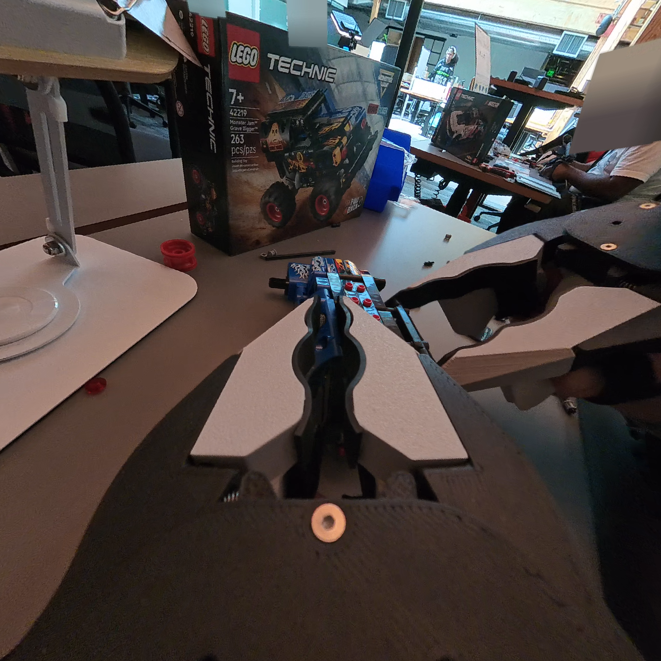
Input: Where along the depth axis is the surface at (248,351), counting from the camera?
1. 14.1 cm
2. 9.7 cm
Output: 2.
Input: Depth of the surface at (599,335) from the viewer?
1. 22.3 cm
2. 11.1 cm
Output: 2.
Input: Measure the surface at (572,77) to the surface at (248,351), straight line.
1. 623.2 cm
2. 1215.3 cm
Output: 1.
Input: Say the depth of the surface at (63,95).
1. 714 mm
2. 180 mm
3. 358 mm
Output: 1.
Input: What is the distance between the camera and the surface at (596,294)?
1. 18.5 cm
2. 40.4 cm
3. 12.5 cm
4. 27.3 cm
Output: 3.
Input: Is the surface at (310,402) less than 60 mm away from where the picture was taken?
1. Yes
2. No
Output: 2.
